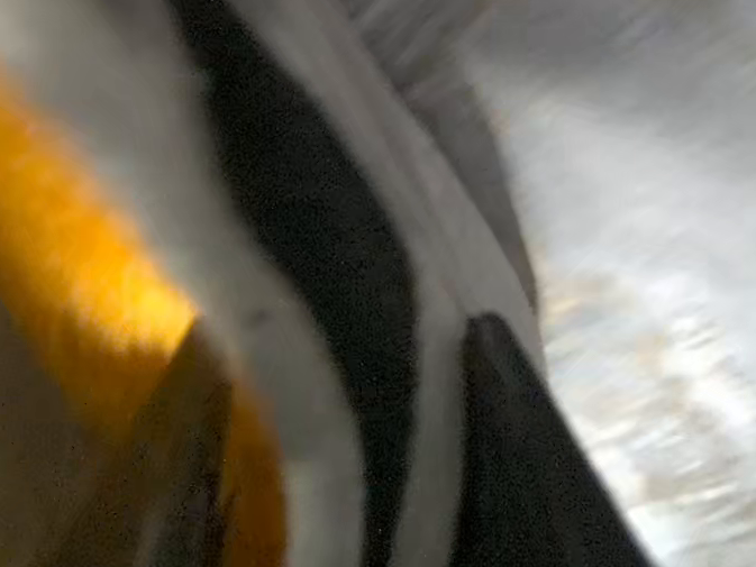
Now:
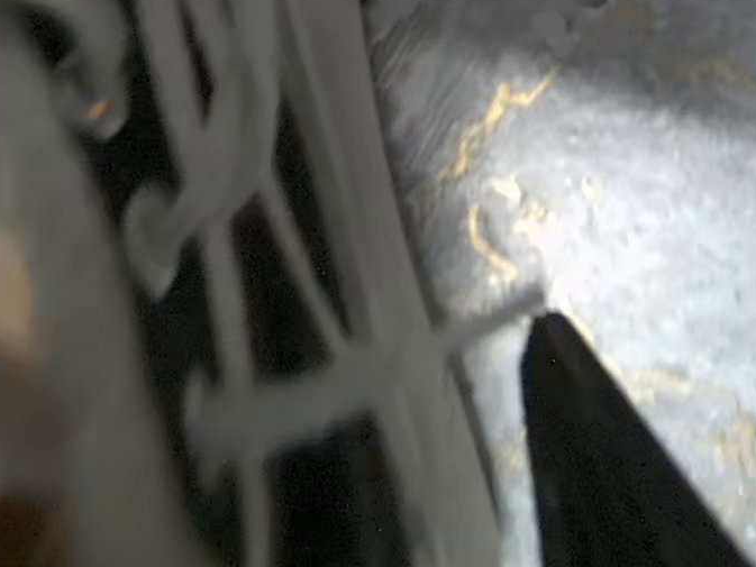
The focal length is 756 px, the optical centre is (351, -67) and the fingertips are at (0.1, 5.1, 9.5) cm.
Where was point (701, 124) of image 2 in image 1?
[663, 44]
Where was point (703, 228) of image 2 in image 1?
[649, 146]
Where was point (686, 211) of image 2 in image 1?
[636, 127]
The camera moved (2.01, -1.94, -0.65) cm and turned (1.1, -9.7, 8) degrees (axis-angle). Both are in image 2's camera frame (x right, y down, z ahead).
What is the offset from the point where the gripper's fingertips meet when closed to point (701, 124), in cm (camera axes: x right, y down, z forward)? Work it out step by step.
In image 1: (663, 44)
Lens distortion: small
Corrected for the turn = (663, 44) rotated by (-1.1, 9.7, -8) degrees = (842, 12)
Shift in x = 842 − 701 = 141 px
Pixels from centre = 842 − 351 = 491 px
Depth = (focal length × move right − pixels from centre × move ahead) / shift = (756 × 2.01 − 491 × (-0.65)) / 141 = (1519.56 − (-319.15)) / 141 = 1838.71 / 141 = 13.0 cm
Right of the camera ≈ 6.0 cm
Down from the camera ≈ 3.1 cm
Offset = (right, down, depth) − fingertips = (6.0, 3.1, 13.0) − (0.1, 5.1, 9.5) = (5.9, -2.0, 3.5) cm
Between the fingers? no
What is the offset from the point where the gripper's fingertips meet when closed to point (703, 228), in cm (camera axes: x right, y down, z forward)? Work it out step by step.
In image 1: (649, 146)
Lens distortion: small
Corrected for the turn = (649, 146) rotated by (-1.1, 9.7, -8) degrees = (843, 125)
Shift in x = 843 − 703 = 140 px
Pixels from centre = 843 − 351 = 492 px
Depth = (focal length × move right − pixels from centre × move ahead) / shift = (756 × 2.01 − 492 × (-0.65)) / 140 = (1519.56 − (-319.8)) / 140 = 1839.36 / 140 = 13.1 cm
Right of the camera ≈ 6.1 cm
Down from the camera ≈ 4.8 cm
Offset = (right, down, depth) − fingertips = (6.1, 4.8, 13.1) − (0.1, 5.1, 9.5) = (6.0, -0.3, 3.6) cm
Between the fingers? no
